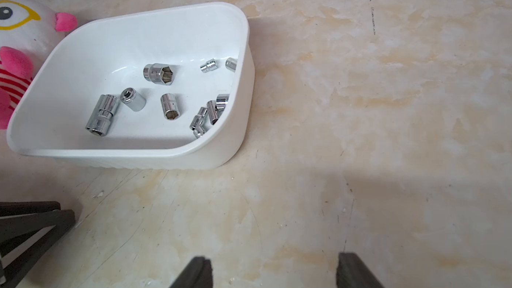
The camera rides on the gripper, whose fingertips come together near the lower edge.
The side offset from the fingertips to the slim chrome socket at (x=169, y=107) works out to 11.9 cm to the left.
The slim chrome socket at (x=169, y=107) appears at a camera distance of 28.5 cm.
